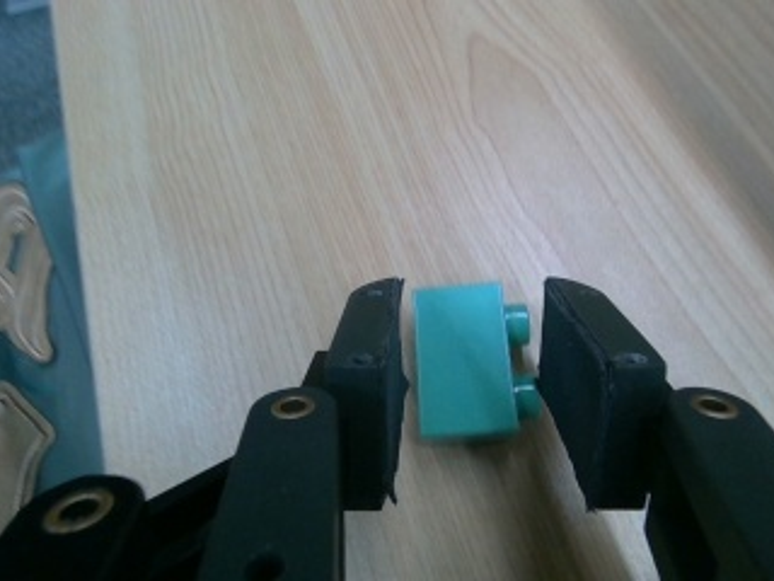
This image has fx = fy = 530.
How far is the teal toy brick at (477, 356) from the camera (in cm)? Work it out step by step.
Physical span ≈ 2.6 cm
Edges: (474, 287), (481, 437)
Span in the image = √((481 - 474)² + (437 - 287)²) = 150 px
Depth = focal length · physical span / span in the image = 530 · 2.6 / 150 = 9.2 cm
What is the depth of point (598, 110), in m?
0.147
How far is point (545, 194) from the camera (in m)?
0.138
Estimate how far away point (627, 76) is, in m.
0.150
